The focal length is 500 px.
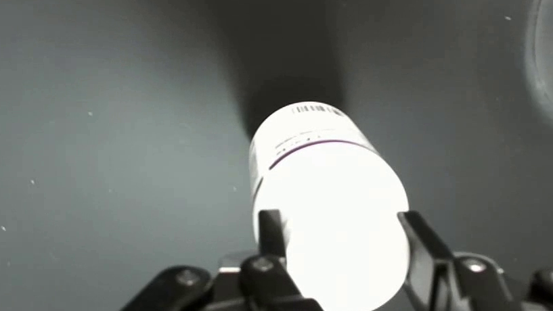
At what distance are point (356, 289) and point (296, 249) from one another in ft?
0.08

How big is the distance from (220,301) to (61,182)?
18.3cm

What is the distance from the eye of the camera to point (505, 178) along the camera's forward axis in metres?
0.31

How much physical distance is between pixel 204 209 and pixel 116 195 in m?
0.05

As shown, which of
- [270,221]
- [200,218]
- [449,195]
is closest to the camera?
[270,221]

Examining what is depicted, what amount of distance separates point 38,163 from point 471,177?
0.25 metres

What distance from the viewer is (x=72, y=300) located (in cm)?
29.5

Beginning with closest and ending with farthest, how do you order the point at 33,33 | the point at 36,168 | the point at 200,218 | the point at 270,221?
the point at 270,221 → the point at 33,33 → the point at 36,168 → the point at 200,218

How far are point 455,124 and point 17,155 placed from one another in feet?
0.80

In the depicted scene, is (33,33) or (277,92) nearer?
(33,33)

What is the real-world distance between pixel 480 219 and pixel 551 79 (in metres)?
0.09

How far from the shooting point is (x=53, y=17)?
9.24 inches

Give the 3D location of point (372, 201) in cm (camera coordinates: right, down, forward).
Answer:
(3.2, 1.6, 16.9)

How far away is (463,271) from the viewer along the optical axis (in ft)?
0.41

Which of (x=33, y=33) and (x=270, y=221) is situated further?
(x=33, y=33)

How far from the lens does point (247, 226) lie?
0.29 metres

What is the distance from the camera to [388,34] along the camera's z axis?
26.6cm

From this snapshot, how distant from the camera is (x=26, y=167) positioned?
25.9cm

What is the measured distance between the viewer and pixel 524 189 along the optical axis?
0.32 meters

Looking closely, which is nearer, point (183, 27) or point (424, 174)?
point (183, 27)

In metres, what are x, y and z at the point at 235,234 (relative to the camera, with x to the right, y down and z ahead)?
(-0.025, 0.048, 0.297)

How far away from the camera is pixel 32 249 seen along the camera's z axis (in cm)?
27.8

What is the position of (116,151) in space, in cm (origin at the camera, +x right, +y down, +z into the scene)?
(-8.7, -0.2, 26.4)
